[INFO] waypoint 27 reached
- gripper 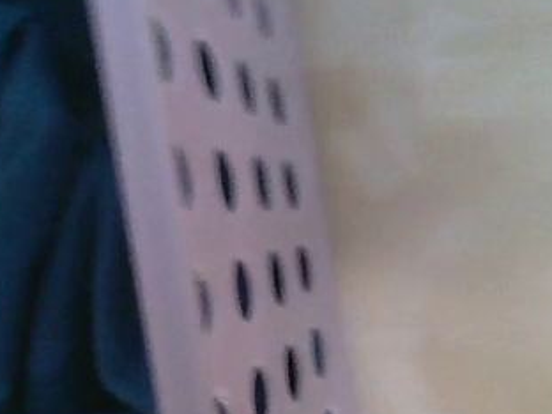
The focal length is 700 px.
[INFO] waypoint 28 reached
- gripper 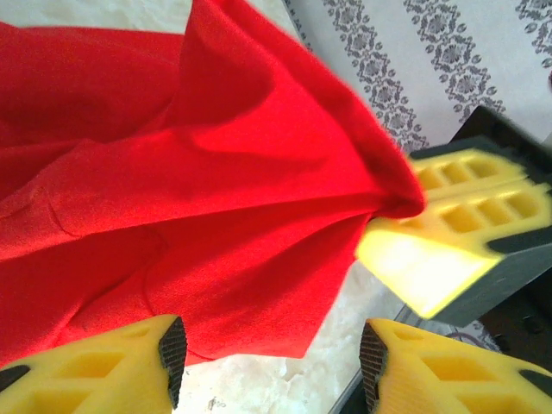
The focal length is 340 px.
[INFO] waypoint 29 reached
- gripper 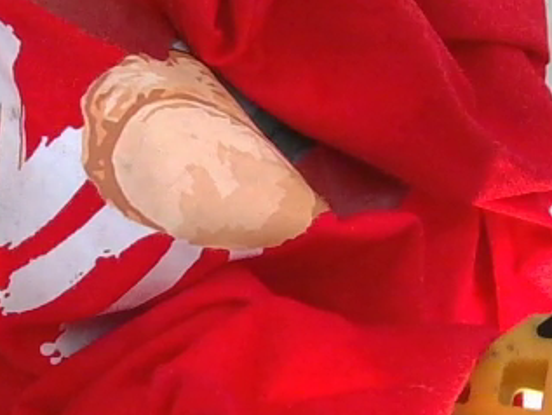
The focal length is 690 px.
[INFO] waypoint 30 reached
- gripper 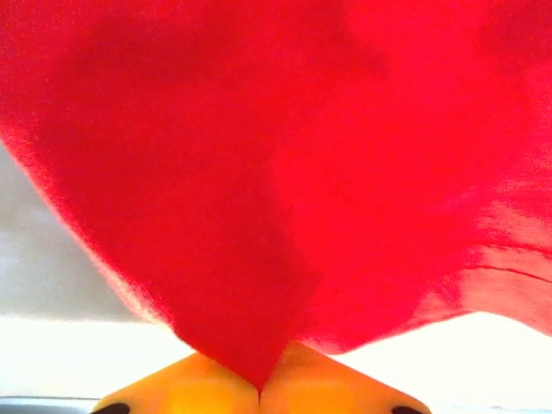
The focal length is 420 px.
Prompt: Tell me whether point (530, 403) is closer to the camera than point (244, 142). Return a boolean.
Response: false

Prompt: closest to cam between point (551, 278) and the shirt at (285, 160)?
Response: the shirt at (285, 160)

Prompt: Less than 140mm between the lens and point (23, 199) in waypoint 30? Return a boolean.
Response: true

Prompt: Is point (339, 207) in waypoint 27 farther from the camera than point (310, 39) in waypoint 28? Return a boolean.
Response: false

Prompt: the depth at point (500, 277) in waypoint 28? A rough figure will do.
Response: around 105mm

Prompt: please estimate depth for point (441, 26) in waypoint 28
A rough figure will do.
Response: around 588mm

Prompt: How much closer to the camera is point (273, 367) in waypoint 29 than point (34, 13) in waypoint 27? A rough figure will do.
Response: 47mm

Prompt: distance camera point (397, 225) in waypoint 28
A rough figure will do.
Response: around 105mm

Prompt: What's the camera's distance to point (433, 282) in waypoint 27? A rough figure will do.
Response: around 137mm

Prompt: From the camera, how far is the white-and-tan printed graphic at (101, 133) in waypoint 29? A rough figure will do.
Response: around 147mm

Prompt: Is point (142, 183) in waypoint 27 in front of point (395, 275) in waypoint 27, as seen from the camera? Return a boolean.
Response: true

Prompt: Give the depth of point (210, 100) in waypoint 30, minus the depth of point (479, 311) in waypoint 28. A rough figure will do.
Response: -48mm

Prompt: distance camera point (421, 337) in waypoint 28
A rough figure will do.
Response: around 77mm

